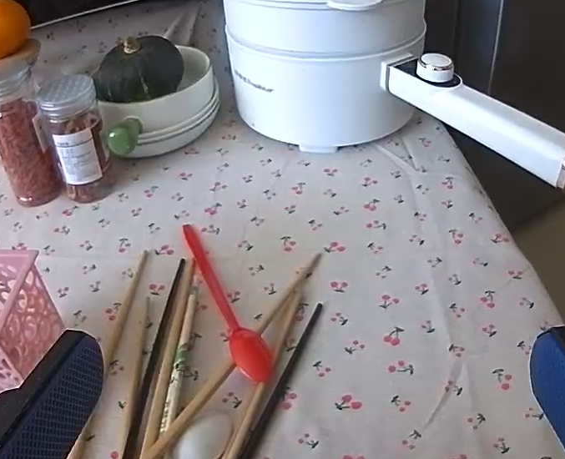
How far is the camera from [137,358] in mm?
360

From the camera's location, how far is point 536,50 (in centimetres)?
59.7

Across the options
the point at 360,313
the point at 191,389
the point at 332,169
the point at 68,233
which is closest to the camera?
the point at 191,389

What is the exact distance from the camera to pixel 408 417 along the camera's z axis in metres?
0.317

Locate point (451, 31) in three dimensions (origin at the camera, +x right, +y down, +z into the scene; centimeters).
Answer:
(22.0, -25.8, 61.3)

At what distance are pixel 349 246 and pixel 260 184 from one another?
0.124 m

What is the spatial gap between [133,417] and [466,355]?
23.7 centimetres

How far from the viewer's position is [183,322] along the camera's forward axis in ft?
1.269

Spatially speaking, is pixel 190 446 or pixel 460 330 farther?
pixel 460 330

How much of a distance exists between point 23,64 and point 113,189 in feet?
0.525

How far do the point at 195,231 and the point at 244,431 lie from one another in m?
0.208

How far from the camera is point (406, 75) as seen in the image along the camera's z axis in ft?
1.496

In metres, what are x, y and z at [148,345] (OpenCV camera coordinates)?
(-0.102, 0.089, 0.377)

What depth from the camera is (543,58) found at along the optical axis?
615 millimetres

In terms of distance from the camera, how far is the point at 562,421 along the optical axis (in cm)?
8.8

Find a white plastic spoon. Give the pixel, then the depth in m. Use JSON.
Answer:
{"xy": [195, 446], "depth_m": 0.296}

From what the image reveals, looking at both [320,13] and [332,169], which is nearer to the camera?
[320,13]

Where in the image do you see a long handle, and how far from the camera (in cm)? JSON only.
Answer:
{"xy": [482, 120], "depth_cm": 40.5}

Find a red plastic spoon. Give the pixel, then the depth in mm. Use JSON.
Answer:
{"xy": [231, 310], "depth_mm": 387}

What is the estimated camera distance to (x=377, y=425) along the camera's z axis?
31.5cm
